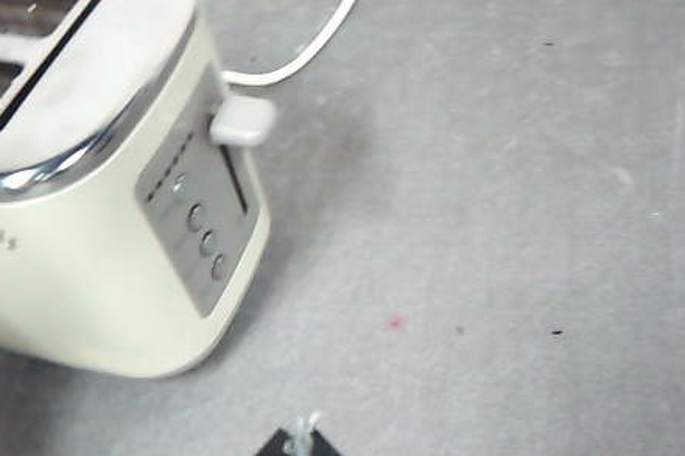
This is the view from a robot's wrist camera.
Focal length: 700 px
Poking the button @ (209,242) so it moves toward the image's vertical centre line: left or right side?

left

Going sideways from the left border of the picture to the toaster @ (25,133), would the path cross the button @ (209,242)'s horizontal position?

no

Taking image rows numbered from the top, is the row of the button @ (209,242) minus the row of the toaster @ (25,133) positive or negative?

positive

